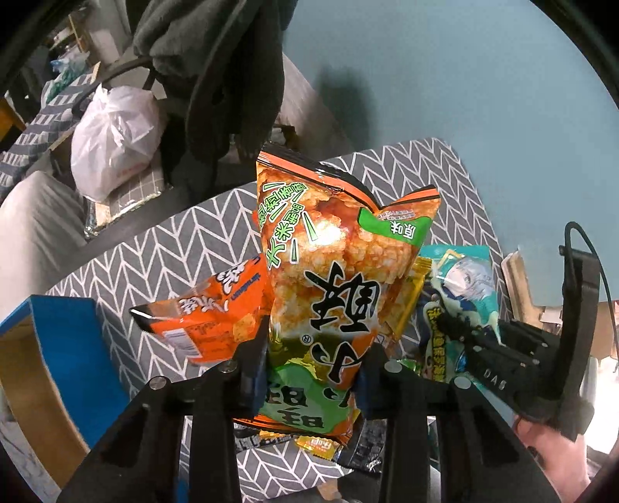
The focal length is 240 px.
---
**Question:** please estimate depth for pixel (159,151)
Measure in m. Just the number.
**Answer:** 0.448

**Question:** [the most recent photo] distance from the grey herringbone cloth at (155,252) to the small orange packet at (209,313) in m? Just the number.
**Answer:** 0.131

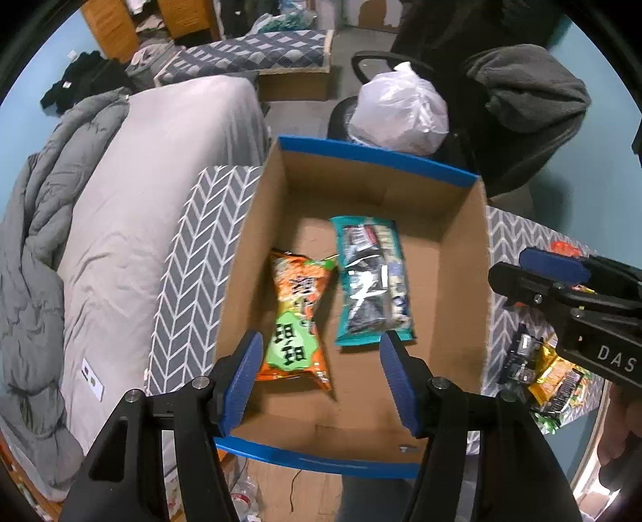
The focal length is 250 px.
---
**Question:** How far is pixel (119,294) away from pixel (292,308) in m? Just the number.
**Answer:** 0.654

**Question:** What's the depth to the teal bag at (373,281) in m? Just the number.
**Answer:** 0.263

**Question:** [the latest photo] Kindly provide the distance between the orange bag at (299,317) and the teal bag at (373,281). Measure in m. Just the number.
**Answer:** 0.091

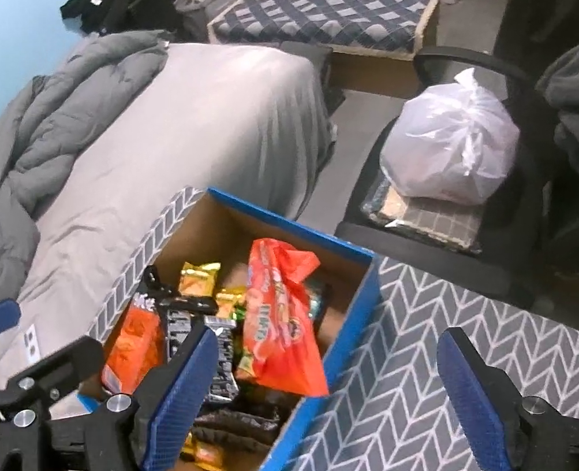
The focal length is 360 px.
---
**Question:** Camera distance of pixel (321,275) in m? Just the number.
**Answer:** 0.436

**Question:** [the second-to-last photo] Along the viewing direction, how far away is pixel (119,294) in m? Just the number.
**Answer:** 0.554

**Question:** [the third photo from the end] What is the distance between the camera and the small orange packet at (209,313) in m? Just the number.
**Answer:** 0.160

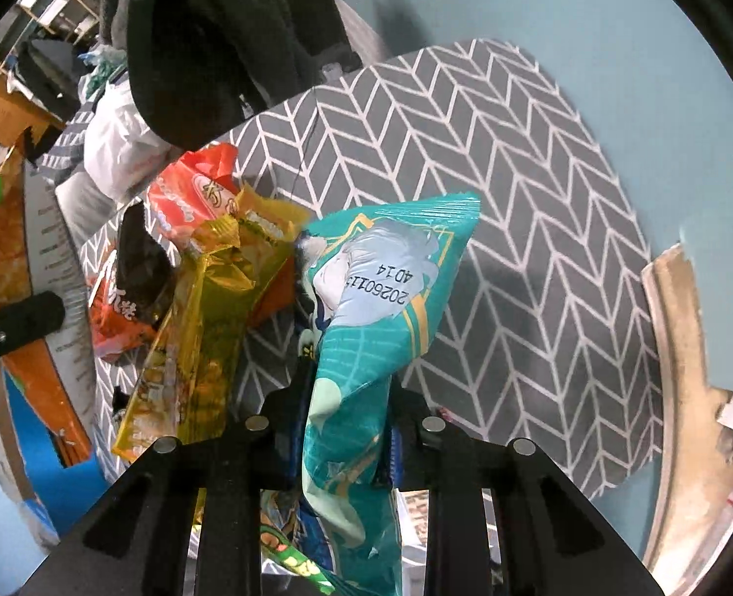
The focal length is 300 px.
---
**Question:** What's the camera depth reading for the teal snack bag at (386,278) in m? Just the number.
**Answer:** 0.088

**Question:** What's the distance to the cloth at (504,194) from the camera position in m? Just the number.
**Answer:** 0.175

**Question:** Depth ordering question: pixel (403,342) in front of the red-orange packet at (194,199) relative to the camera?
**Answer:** Yes

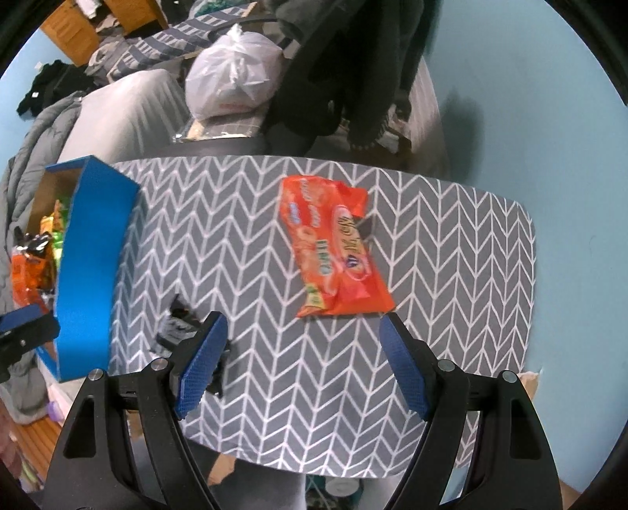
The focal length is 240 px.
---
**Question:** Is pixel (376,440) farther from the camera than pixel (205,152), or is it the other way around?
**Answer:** pixel (205,152)

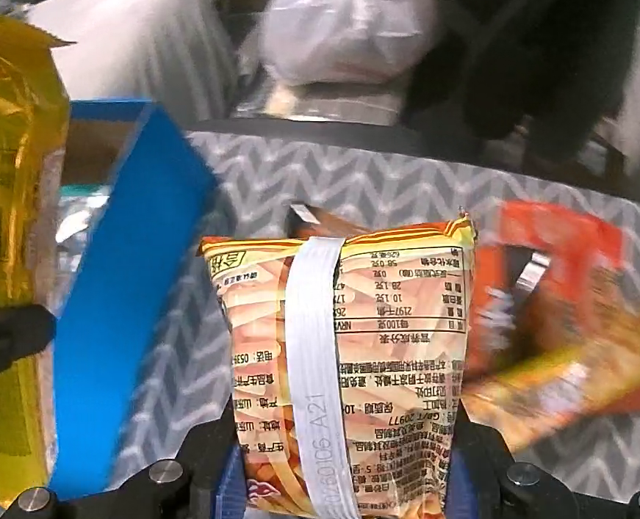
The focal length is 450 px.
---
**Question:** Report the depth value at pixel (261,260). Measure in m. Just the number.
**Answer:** 0.100

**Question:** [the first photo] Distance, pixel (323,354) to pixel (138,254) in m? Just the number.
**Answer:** 0.251

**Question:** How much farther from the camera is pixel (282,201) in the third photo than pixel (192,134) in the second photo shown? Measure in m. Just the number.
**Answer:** 0.603

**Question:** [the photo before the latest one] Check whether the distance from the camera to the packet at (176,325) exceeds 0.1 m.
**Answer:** Yes

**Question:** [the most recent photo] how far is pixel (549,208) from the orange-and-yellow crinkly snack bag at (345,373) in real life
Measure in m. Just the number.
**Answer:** 0.235

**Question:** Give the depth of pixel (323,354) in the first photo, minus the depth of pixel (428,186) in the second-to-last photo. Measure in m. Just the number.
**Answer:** -0.170

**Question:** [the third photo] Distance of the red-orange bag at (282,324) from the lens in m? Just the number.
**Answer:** 0.290

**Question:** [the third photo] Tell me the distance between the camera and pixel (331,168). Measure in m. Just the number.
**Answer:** 1.416

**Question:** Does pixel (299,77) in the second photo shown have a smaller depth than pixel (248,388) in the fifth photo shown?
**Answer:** No

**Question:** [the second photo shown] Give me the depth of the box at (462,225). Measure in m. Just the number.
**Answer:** 0.245

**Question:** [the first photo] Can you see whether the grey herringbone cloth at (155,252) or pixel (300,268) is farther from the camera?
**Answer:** grey herringbone cloth at (155,252)

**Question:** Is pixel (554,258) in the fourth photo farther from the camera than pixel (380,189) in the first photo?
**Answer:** No

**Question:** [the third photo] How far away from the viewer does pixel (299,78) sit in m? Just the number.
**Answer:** 1.144

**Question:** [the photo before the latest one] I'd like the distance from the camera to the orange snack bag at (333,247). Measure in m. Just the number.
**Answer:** 0.233

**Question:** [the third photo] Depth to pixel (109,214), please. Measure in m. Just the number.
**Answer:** 0.987

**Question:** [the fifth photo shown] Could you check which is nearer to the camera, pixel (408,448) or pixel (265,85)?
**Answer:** pixel (408,448)

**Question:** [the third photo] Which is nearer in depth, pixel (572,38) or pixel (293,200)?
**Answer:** pixel (572,38)

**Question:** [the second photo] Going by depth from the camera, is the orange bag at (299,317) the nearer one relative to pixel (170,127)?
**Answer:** Yes

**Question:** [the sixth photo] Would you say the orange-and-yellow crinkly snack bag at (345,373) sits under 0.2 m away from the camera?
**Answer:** Yes

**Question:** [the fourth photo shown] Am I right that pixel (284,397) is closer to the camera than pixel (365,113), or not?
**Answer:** Yes

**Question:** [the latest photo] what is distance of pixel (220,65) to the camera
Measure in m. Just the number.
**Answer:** 1.238

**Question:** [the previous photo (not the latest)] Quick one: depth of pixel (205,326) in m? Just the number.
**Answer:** 0.095

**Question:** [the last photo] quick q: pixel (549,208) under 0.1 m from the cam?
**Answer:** No

